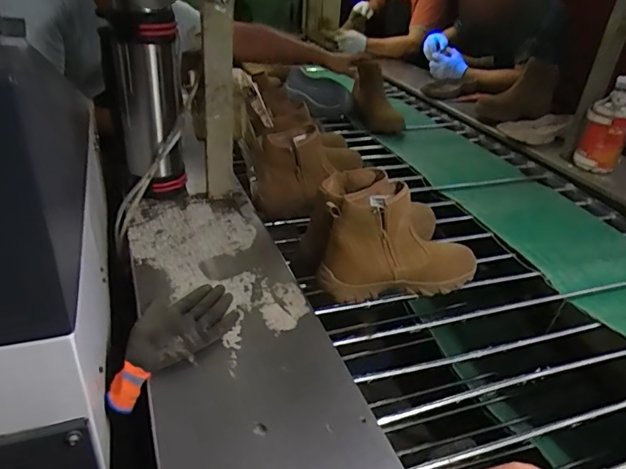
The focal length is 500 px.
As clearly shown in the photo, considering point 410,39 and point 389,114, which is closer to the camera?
point 389,114

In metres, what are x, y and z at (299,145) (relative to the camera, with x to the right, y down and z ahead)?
(-0.027, -0.171, 0.955)

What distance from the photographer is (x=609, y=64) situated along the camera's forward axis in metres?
1.20

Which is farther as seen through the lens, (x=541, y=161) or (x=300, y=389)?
(x=541, y=161)

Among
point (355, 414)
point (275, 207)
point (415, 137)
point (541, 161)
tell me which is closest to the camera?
point (355, 414)

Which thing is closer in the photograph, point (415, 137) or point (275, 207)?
point (275, 207)

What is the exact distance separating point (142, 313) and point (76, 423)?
0.621 feet

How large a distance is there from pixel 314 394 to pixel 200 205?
550 mm

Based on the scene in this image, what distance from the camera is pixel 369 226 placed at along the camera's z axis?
2.493ft

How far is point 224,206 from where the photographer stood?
3.387 ft

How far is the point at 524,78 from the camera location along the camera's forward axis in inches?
61.27

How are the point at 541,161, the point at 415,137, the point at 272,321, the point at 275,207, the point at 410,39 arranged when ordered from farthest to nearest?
the point at 410,39 > the point at 415,137 > the point at 541,161 > the point at 275,207 > the point at 272,321

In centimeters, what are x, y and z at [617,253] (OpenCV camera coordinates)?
(62.2, 3.8, 101.4)

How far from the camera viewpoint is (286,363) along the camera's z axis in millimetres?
629

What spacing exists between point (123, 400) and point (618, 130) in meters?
1.20

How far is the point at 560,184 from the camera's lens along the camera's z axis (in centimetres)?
129.3

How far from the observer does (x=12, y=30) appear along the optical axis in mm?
609

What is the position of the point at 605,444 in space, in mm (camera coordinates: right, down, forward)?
(368, 266, 626)

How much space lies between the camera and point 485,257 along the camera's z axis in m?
0.97

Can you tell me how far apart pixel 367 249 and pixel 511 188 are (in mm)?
630

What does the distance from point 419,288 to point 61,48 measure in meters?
1.02

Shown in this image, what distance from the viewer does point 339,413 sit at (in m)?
0.58

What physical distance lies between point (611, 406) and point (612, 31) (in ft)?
2.98
